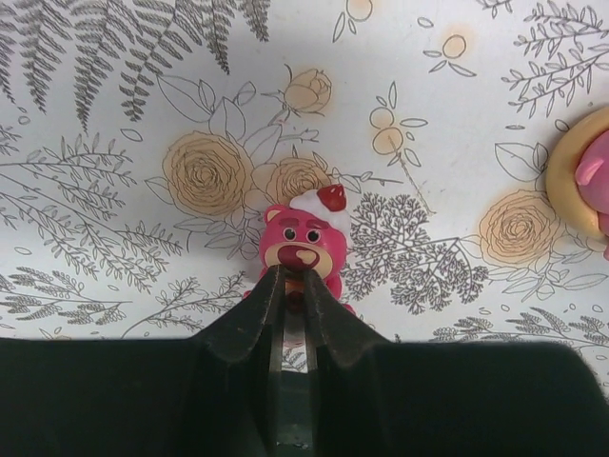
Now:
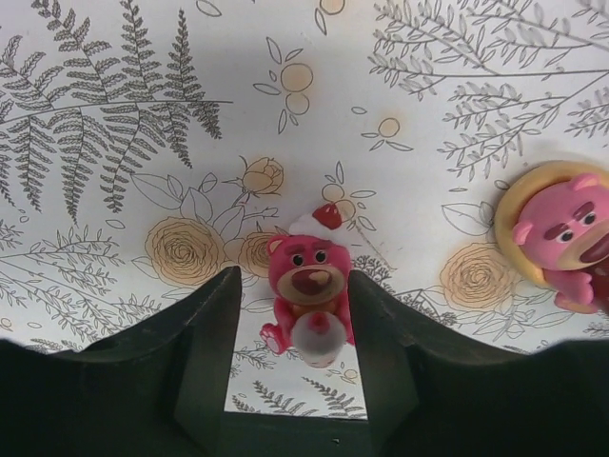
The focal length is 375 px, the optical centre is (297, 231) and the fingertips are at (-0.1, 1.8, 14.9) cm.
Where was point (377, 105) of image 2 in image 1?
[446, 17]
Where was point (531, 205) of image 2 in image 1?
[596, 145]
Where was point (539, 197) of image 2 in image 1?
[605, 137]
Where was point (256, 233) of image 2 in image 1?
[291, 159]
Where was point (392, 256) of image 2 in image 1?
[433, 198]
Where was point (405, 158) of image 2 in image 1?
[466, 85]
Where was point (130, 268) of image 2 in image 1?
[143, 189]
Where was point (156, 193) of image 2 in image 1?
[184, 101]
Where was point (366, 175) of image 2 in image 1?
[421, 101]
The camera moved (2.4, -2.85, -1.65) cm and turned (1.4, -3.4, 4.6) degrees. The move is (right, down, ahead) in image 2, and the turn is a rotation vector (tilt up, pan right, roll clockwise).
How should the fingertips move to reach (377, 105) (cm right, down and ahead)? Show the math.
Same point in image 1: (446, 17)
Lens distortion: small
With the camera's turn undone = (446, 17) rotated by (-1.4, 3.4, -4.6) degrees = (452, 12)
Parallax in y = 12 − 105 = -93 px
Pixels from centre = 12 − 231 = -219 px
Depth = (focal length × move down − pixels from centre × move ahead) / parallax = (375 × (-2.85) − (-219) × (-1.65)) / (-93) = (-1068.75 − 361.35) / (-93) = -1430.1 / (-93) = 15.4 cm
Right of the camera = (x − centre x) × depth / focal length = (377 − 297) × 15.4 / 375 = 3.3 cm
Down from the camera = (y − centre y) × depth / focal length = (105 − 231) × 15.4 / 375 = -5.2 cm
From the fingertips = (right, down, depth) − fingertips = (3.3, -5.2, 15.4) − (-0.1, 1.8, 14.9) = (3.4, -7.0, 0.5) cm
Between the fingers? no
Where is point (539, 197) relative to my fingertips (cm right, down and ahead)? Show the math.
Same point in image 1: (605, 137)
Lens distortion: small
With the camera's turn undone = (605, 137) rotated by (-1.4, 3.4, -4.6) degrees = (633, 116)
Parallax in x = 633 − 539 = 94 px
Pixels from centre = 633 − 297 = 336 px
Depth = (focal length × move right − pixels from centre × move ahead) / parallax = (375 × 2.4 − 336 × (-1.65)) / 94 = (900 − (-554.4)) / 94 = 1454.4 / 94 = 15.5 cm
Right of the camera ≈ 10.2 cm
Down from the camera ≈ -1.4 cm
From the fingertips = (right, down, depth) − fingertips = (10.2, -1.4, 15.5) − (-0.1, 1.8, 14.9) = (10.3, -3.2, 0.6) cm
Between the fingers? no
